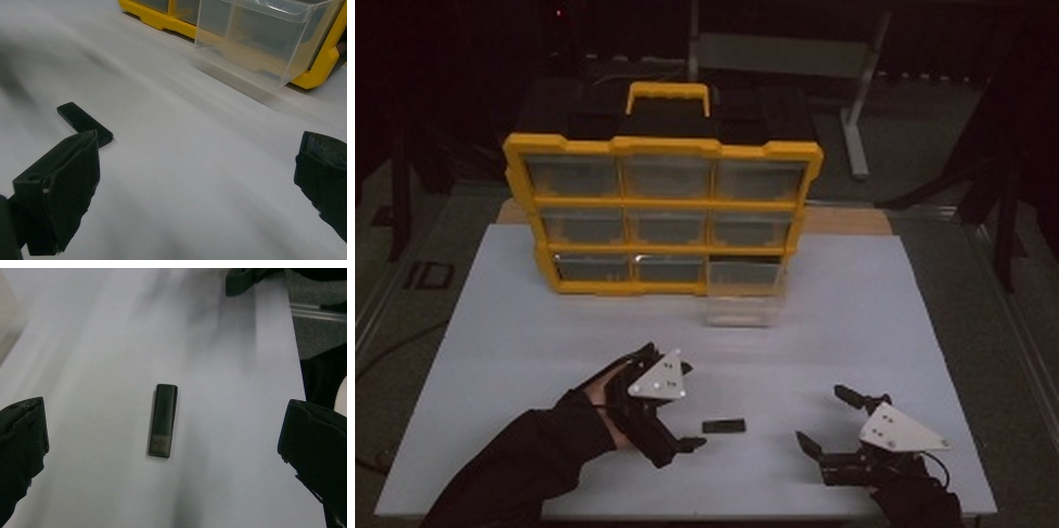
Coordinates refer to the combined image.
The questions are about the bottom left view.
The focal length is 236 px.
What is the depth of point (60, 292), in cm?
29.0
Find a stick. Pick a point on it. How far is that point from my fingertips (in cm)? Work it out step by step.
Where the fingertips would meet: pixel (160, 413), depth ~ 11.4 cm
Stick: pixel (163, 420), depth ~ 18.6 cm
Ahead = object depth - fingertip depth = 18.6 - 11.4 = 7.2 cm
Right of the fingertips ~ 0.8 cm
Down from the fingertips ~ 1.0 cm
Total distance = sqrt(ahead**2 + right**2 + down**2) = sqrt(7.2**2 + 0.8**2 + 1.0**2) = 7.3 cm
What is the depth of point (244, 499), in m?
0.160
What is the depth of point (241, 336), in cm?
23.4
